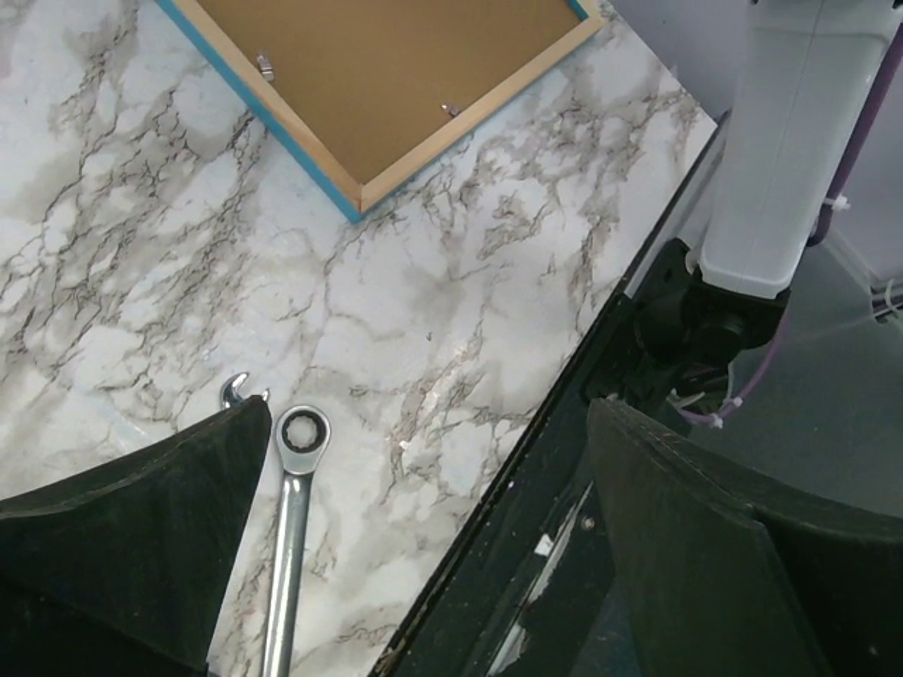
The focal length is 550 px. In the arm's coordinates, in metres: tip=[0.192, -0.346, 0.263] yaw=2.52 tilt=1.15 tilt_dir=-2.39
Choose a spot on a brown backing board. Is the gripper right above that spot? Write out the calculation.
Brown backing board: at (368, 71)
Spot straight below the gripper: (301, 450)
Offset right in the image ≈ 0.032 m
Offset up in the image ≈ 0.291 m
Image right, in the arm's axes = (cos(yaw), sin(yaw)) = (cos(2.52), sin(2.52)) = (-0.813, 0.582)
Image up, in the arm's axes = (-sin(yaw), cos(yaw)) = (-0.582, -0.813)
Move = offset right · image right + offset up · image up = 0.032 · (-0.813, 0.582) + 0.291 · (-0.582, -0.813) = (-0.195, -0.218) m
Target = tip + move = (0.192, -0.346) + (-0.195, -0.218) = (-0.003, -0.564) m
Distance to move = √((-0.195)² + (-0.218)²) = 0.292 m
Lined up (within 0.02 m)? 0.292 ≥ 0.02, so no
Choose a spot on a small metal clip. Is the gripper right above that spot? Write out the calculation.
Small metal clip: at (264, 64)
Spot straight below the gripper: (301, 450)
Offset right in the image ≈ -0.045 m
Offset up in the image ≈ 0.272 m
Image right, in the arm's axes = (cos(yaw), sin(yaw)) = (cos(2.52), sin(2.52)) = (-0.813, 0.582)
Image up, in the arm's axes = (-sin(yaw), cos(yaw)) = (-0.582, -0.813)
Move = offset right · image right + offset up · image up = -0.045 · (-0.813, 0.582) + 0.272 · (-0.582, -0.813) = (-0.122, -0.247) m
Target = tip + move = (0.192, -0.346) + (-0.122, -0.247) = (0.070, -0.593) m
Distance to move = √((-0.122)² + (-0.247)²) = 0.275 m
Lined up (within 0.02 m)? 0.275 ≥ 0.02, so no
